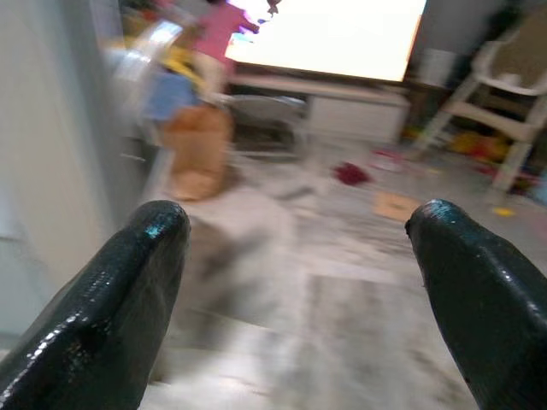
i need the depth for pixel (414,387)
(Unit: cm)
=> approx. 91.1 cm
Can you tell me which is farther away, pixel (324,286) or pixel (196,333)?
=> pixel (324,286)
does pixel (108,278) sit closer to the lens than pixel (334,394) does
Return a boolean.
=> true
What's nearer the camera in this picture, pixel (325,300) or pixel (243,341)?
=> pixel (243,341)
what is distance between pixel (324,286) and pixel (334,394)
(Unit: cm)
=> approx. 35.3 cm
